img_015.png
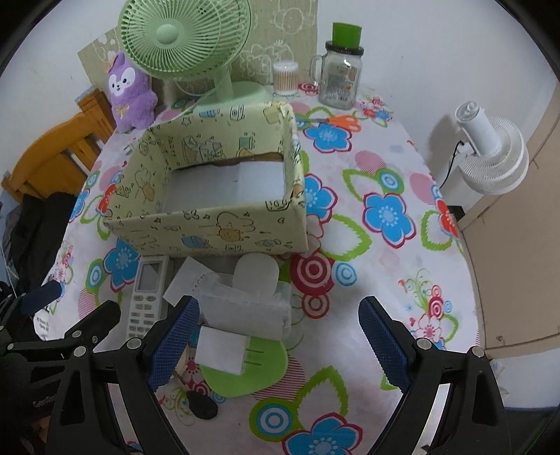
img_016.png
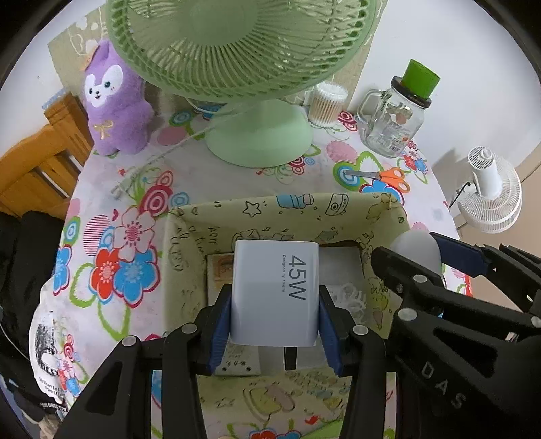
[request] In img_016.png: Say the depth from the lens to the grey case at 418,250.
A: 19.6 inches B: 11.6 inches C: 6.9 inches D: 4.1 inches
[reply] D: 4.1 inches
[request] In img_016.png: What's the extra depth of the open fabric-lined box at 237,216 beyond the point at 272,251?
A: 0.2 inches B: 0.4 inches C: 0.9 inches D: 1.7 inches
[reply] D: 1.7 inches
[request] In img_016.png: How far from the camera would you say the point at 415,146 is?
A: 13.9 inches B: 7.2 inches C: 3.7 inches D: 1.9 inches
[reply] A: 13.9 inches
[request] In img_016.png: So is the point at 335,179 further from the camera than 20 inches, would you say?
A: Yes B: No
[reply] B: No
